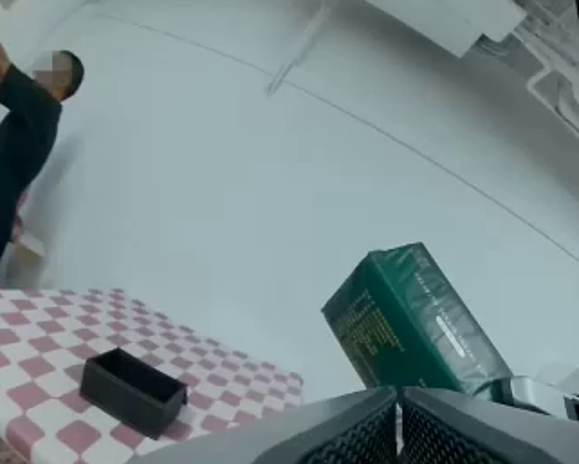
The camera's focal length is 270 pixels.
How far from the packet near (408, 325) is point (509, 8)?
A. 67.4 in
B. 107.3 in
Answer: A
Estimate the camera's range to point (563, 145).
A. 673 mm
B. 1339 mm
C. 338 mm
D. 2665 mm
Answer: B
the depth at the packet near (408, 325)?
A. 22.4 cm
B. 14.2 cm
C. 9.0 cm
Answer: B
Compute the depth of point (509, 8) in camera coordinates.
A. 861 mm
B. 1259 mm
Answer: A
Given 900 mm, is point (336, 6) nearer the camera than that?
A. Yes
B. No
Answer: B
